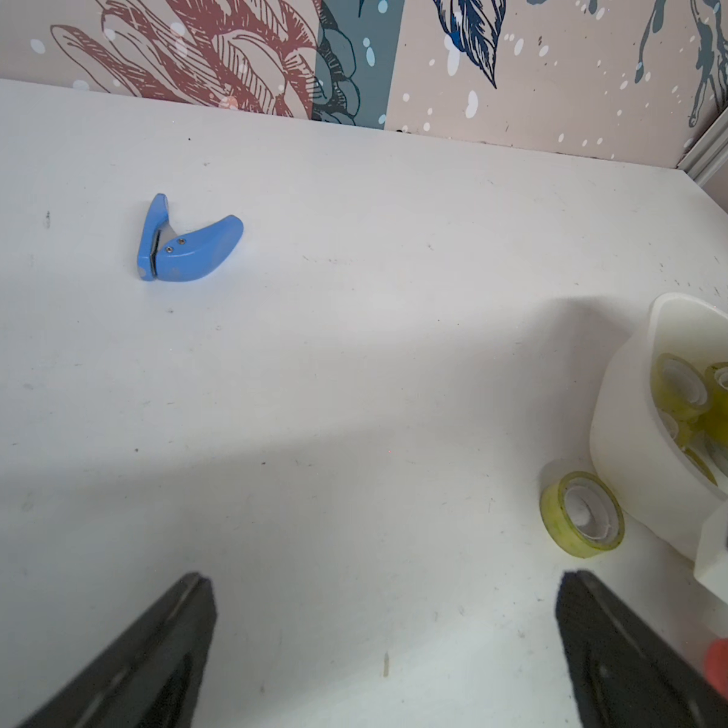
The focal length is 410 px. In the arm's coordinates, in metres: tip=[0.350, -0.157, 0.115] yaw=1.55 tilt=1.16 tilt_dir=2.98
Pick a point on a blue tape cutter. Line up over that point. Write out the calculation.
Blue tape cutter: pixel (175, 256)
Where the gripper would land: (316, 640)
Error right in the picture ≈ -0.104 m
Error up in the picture ≈ 0.171 m
Picture right, in the arm's axes = (cos(yaw), sin(yaw)) = (cos(1.55), sin(1.55)) = (0.021, 1.000)
Picture up, in the arm's axes = (-sin(yaw), cos(yaw)) = (-1.000, 0.021)
Move = error right · picture right + error up · picture up = -0.104 · (0.021, 1.000) + 0.171 · (-1.000, 0.021) = (-0.173, -0.100) m
Target = tip + move = (0.350, -0.157) + (-0.173, -0.100) = (0.177, -0.257) m
Distance to move = √((-0.173)² + (-0.100)²) = 0.200 m
Lined up already (within 0.02 m)? 0.200 ≥ 0.02, so no
